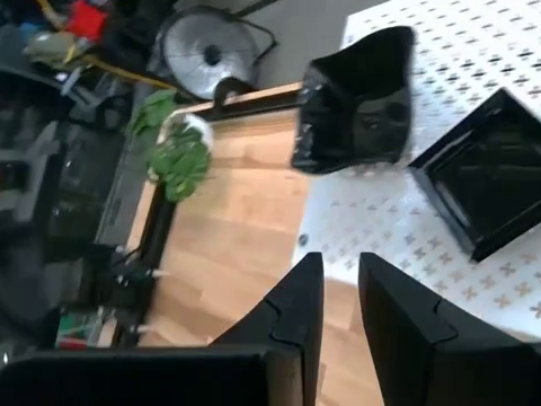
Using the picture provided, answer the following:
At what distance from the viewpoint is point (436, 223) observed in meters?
0.202

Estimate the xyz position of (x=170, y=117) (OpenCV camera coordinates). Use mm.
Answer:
(-168, -146, 646)

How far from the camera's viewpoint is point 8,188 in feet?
0.992

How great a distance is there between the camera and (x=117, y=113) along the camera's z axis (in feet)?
11.787

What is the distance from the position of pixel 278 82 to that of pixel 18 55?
81.23 inches

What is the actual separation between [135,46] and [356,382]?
3.367m

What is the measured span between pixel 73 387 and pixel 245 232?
0.529 meters

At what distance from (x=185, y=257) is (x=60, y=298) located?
20.7 centimetres

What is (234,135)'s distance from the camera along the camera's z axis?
25.92 inches

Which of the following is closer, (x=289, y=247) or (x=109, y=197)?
(x=289, y=247)

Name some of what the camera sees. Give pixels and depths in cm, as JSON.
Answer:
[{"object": "wavy-edged plate", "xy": [358, 104], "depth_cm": 26.0}, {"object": "square black plate", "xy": [504, 174], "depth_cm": 16.8}]

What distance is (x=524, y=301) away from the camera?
16.0 centimetres

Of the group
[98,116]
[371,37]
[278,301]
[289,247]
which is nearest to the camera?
[278,301]

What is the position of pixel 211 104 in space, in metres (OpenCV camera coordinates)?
(-0.110, -0.187, 0.707)

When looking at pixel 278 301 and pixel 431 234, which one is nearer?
pixel 278 301

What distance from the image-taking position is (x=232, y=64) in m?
2.057

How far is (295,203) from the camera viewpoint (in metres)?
0.498

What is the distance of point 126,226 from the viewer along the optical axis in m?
3.163
